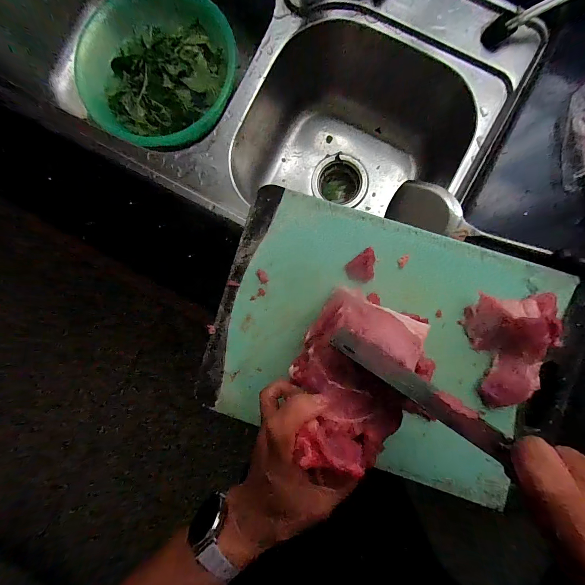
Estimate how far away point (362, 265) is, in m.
0.36
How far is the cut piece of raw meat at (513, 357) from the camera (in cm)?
34.5
